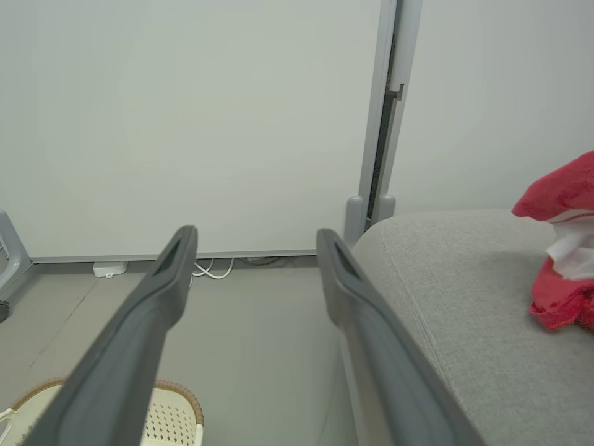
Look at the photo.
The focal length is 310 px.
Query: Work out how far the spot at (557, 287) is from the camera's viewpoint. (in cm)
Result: 28.2
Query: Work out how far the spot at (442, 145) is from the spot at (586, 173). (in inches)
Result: 20.3
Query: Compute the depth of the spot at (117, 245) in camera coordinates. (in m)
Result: 0.793
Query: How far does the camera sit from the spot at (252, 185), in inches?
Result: 29.3
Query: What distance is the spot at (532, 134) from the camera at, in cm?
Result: 73.8
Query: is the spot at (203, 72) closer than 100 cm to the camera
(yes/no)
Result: yes
